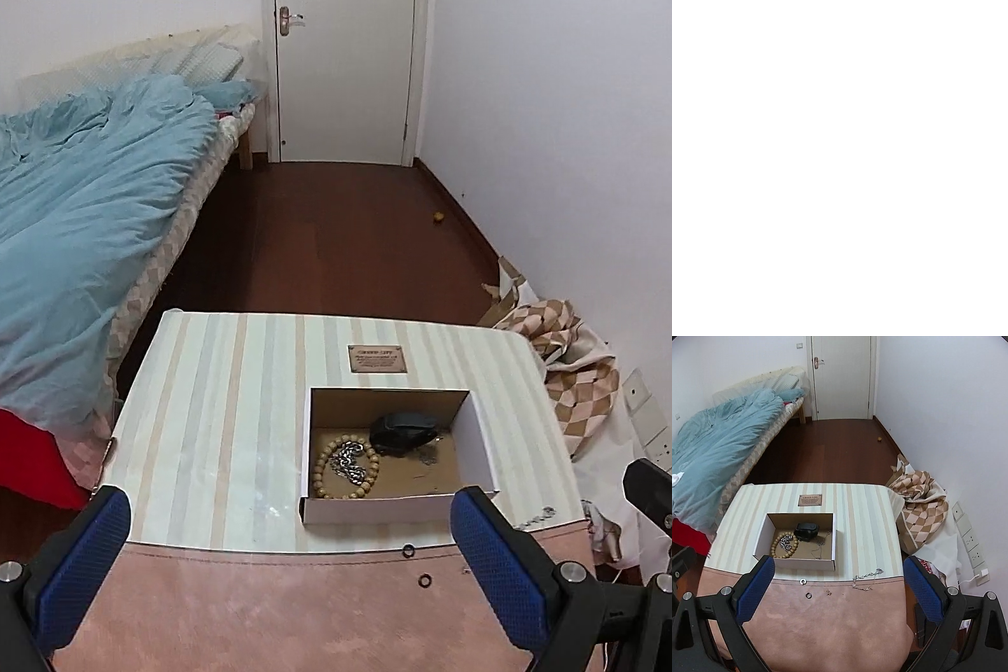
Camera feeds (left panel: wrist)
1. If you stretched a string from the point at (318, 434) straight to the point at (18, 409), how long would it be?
36.9 cm
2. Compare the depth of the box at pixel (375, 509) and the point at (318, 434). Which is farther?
the point at (318, 434)
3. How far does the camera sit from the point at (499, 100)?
128.1 cm
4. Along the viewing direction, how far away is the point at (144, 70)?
162.8 cm
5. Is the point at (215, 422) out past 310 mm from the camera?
yes
